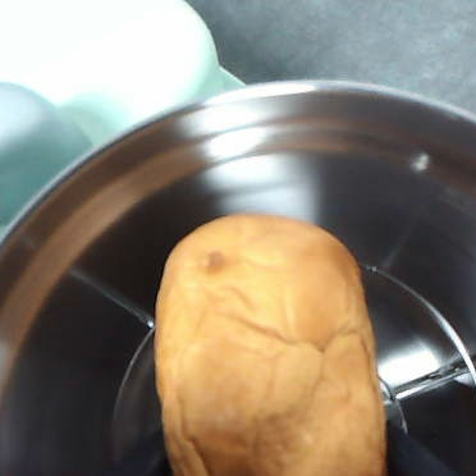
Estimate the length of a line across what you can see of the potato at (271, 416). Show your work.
Actual span ≈ 4.0 cm
Opposite edges: (163, 424), (383, 408)
Apparent span = √((383 − 163)² + (424 − 408)²) = 221 px
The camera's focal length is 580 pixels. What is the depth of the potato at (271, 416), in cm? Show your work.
Depth = focal length × actual span / apparent span = 580 × 4.0 / 221 = 10.5 cm
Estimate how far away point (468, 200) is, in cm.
13.8
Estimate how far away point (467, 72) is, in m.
0.289
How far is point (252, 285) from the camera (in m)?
0.107
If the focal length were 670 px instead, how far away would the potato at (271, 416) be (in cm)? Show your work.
Depth = focal length × actual span / apparent span = 670 × 4.0 / 221 = 12.1 cm
